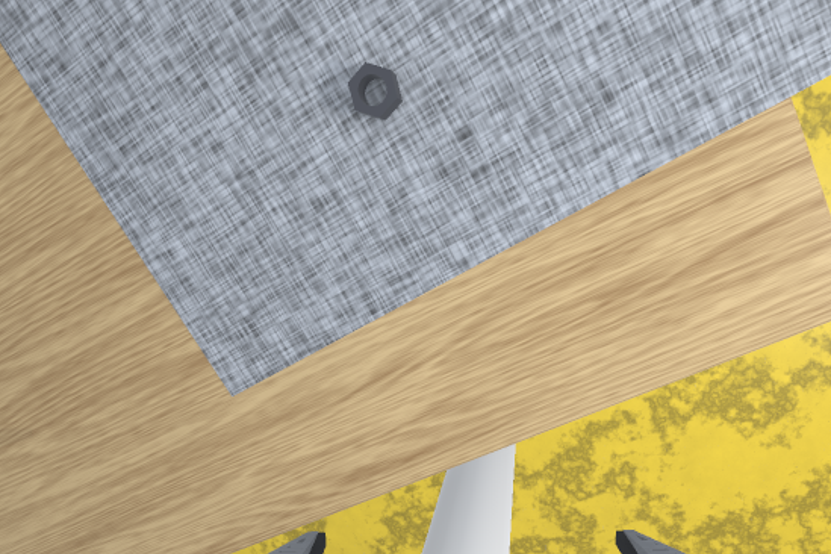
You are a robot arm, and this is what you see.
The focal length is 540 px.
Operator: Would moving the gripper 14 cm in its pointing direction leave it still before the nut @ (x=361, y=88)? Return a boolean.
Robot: true
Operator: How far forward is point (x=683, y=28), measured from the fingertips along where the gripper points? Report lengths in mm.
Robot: approx. 164 mm
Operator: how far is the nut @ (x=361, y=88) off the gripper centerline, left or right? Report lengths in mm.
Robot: left 55 mm
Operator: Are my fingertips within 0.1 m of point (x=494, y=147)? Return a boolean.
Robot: false
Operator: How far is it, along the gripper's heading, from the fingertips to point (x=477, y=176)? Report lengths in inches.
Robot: approx. 7.4 in
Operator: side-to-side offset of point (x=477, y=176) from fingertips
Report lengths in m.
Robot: right 0.013 m
